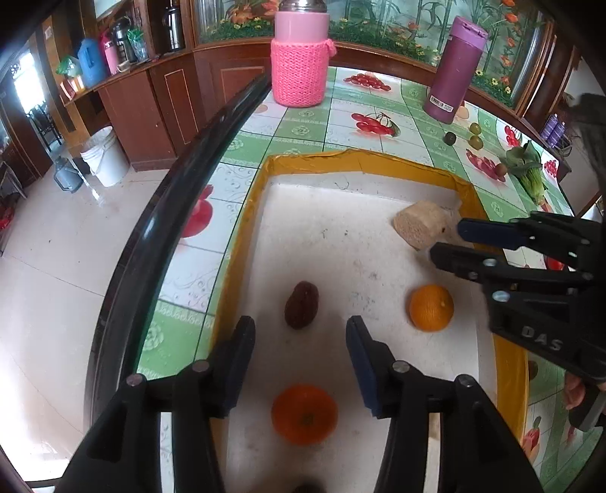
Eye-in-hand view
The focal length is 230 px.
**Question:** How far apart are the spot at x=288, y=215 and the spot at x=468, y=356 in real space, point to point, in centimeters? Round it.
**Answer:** 18

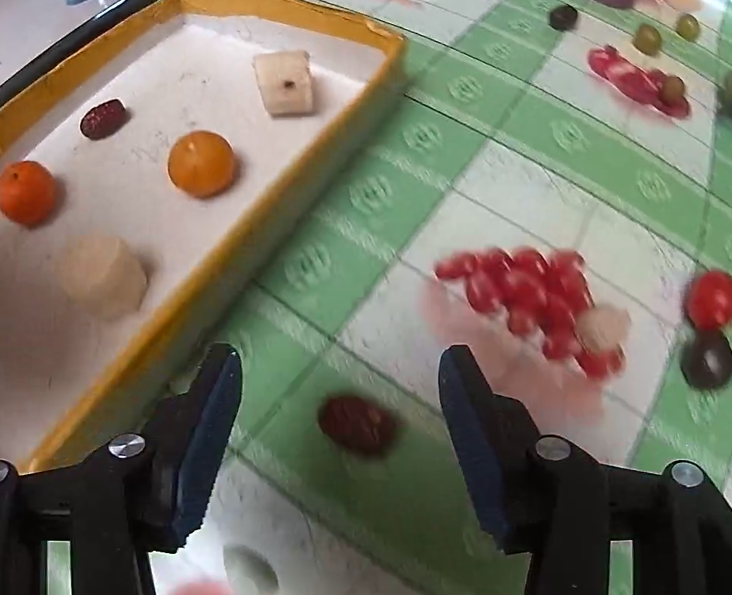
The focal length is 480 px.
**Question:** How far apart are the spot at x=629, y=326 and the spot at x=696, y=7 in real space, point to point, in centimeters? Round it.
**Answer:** 39

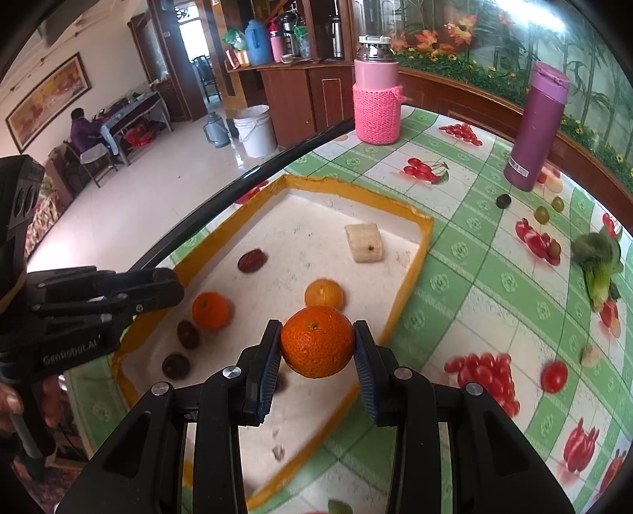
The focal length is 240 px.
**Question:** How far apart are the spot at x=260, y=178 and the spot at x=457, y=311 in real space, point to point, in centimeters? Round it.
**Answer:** 30

